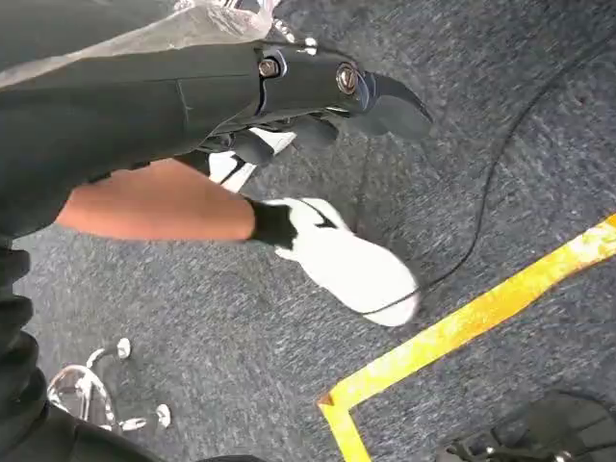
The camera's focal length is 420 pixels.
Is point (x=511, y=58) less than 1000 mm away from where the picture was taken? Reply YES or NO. YES
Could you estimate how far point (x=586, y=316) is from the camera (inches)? The camera is 20.1 in from point (x=586, y=316).
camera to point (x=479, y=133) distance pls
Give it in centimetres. About 61.4 cm.
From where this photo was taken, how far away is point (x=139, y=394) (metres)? 0.932 m from the camera.
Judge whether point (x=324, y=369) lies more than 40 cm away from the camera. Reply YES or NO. YES
